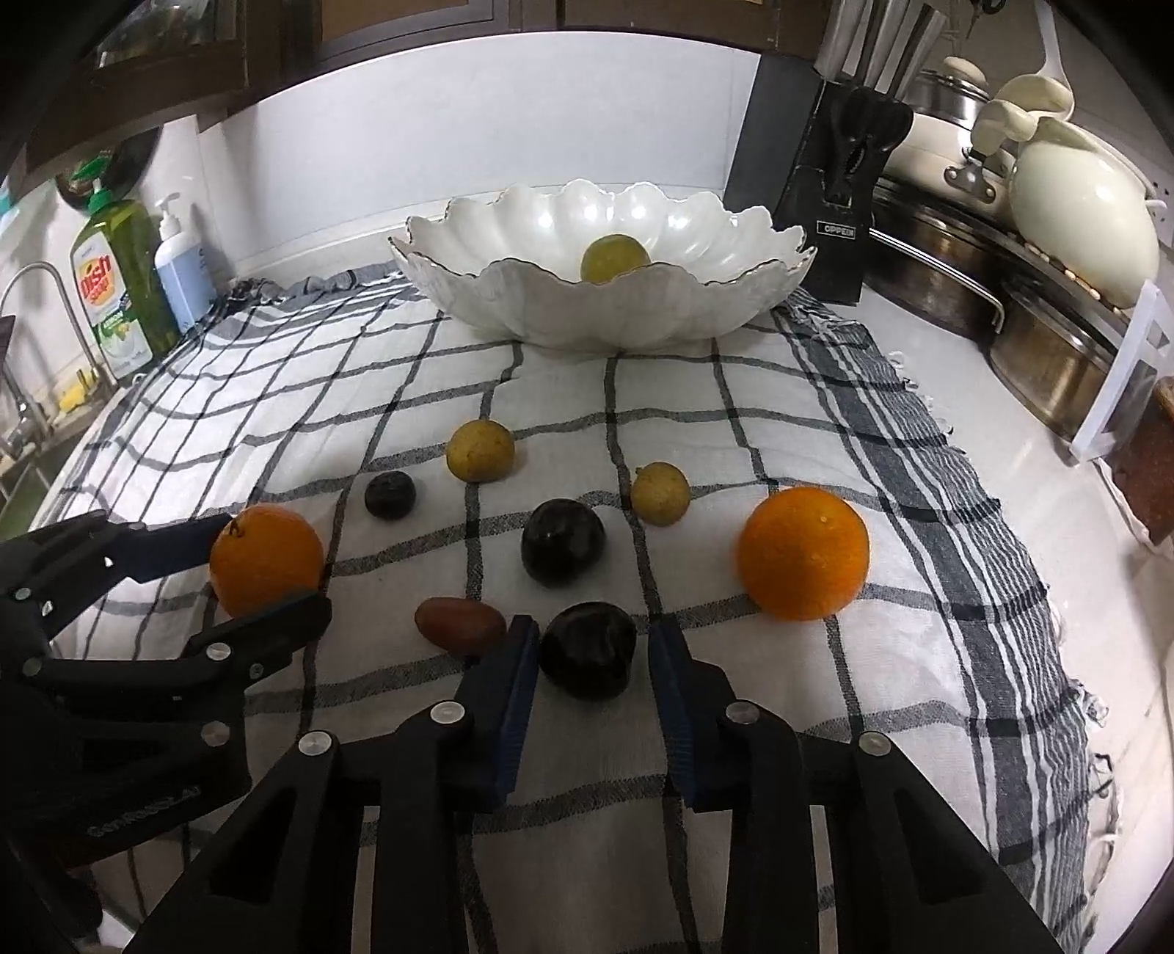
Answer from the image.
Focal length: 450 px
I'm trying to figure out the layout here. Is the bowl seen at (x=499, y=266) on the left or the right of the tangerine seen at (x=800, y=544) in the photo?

Left.

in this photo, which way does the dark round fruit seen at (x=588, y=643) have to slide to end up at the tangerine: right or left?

Right.

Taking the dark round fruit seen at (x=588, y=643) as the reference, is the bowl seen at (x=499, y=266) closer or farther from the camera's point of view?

Farther.

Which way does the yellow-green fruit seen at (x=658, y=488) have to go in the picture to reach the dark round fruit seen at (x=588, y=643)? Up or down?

Down.

